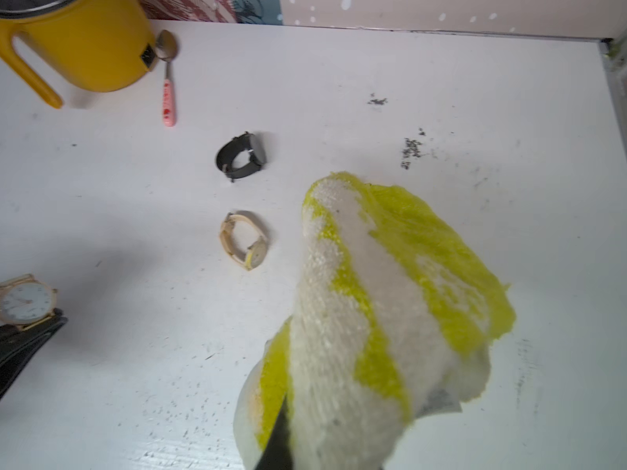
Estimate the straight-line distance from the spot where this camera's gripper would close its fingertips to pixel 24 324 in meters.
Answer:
0.24

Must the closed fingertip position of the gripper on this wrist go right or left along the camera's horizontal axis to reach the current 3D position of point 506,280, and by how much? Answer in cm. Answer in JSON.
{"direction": "right", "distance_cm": 22.5}

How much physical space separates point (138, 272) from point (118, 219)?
8.0cm

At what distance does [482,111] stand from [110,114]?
566 mm

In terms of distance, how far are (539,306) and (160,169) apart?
51.2 centimetres

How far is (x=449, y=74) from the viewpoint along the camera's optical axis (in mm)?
402

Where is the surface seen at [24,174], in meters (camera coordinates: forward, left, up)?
(0.394, 0.425, 0.083)

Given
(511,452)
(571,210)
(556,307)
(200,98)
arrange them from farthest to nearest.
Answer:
(200,98), (571,210), (556,307), (511,452)

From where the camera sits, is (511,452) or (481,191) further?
(481,191)

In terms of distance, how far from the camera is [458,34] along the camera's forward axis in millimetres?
431

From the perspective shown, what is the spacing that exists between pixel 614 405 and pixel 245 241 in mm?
430

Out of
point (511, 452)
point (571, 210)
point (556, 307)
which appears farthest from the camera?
point (571, 210)

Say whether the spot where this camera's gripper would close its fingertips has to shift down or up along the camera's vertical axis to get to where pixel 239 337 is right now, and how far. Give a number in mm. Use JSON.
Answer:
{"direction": "down", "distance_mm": 60}

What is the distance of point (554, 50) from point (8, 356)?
28.57 inches

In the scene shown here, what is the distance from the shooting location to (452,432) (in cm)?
26.7

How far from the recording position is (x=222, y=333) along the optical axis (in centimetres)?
30.9

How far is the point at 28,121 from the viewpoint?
0.42m

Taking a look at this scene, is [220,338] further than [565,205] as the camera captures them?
No

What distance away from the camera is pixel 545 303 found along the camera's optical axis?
29.7 centimetres

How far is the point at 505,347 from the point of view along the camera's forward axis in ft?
0.94

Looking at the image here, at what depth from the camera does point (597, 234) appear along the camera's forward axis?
31.6 cm

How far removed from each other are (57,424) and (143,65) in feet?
1.52

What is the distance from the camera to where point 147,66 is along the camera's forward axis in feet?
1.41

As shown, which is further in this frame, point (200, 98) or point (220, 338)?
point (200, 98)

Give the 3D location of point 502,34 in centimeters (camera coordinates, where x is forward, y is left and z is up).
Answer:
(43.6, -32.0, 31.6)

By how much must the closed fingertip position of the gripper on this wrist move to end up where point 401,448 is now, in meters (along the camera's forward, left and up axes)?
(0.170, -0.086, -0.150)

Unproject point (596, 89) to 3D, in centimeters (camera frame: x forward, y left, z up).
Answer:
(37.7, -41.5, 19.9)
